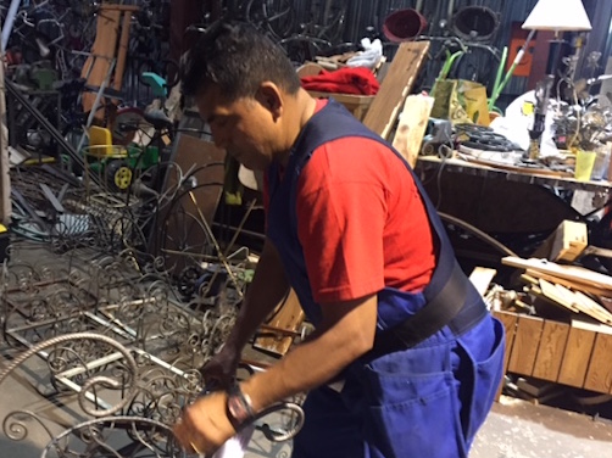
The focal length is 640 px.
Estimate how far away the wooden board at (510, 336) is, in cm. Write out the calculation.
Endpoints: (494, 311), (507, 370)
True size: about 24.9 cm
Apparent size = sqrt((507 - 494)^2 + (370 - 311)^2) = 60 px
Depth = focal length * true size / apparent size = 640 * 24.9 / 60 = 265.6 cm
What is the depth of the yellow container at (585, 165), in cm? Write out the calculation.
Endpoints: (586, 150), (583, 181)
True size: about 14.0 cm
Apparent size = sqrt((586 - 583)^2 + (181 - 150)^2) = 31 px
Depth = focal length * true size / apparent size = 640 * 14.0 / 31 = 289.0 cm
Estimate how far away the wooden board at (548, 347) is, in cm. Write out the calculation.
Endpoints: (557, 321), (544, 380)
True size: about 24.2 cm
Apparent size = sqrt((557 - 544)^2 + (380 - 321)^2) = 60 px
Depth = focal length * true size / apparent size = 640 * 24.2 / 60 = 258.1 cm
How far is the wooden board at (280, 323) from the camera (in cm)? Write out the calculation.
Endpoints: (294, 290), (255, 348)
True size: about 32.1 cm
Apparent size = sqrt((294 - 255)^2 + (348 - 290)^2) = 70 px
Depth = focal length * true size / apparent size = 640 * 32.1 / 70 = 293.5 cm
